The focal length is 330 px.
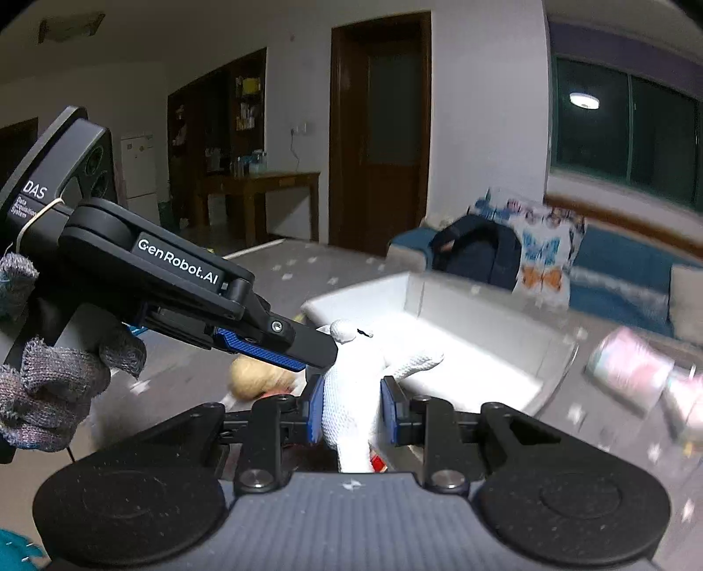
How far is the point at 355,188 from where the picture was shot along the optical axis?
8.765ft

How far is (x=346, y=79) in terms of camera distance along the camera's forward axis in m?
2.18

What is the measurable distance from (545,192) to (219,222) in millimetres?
3850

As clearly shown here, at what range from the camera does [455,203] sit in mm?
2036

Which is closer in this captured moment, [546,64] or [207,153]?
[546,64]

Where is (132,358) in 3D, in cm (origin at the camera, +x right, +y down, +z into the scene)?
(-11.7, 2.9, 14.4)

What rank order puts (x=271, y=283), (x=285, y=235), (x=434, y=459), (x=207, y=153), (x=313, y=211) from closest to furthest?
1. (x=434, y=459)
2. (x=271, y=283)
3. (x=313, y=211)
4. (x=285, y=235)
5. (x=207, y=153)

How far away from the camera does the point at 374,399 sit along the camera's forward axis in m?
0.14

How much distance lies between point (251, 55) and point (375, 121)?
5.333 feet

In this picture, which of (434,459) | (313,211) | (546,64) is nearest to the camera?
(434,459)

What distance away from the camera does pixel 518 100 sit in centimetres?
153.5

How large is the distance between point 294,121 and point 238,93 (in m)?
1.05

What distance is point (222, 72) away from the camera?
2.87 m

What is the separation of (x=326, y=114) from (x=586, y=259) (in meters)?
2.20

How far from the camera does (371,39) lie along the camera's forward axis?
2.05m

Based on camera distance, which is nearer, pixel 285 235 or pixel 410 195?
pixel 410 195

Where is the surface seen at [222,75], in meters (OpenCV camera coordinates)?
(-1.522, -2.703, 2.946)

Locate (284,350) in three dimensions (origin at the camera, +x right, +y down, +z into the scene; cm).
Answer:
(-3.6, 2.5, 17.4)

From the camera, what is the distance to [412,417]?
9.8 cm

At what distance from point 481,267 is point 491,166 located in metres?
0.91

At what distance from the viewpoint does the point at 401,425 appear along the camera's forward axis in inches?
3.74

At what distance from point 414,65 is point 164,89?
3741 mm
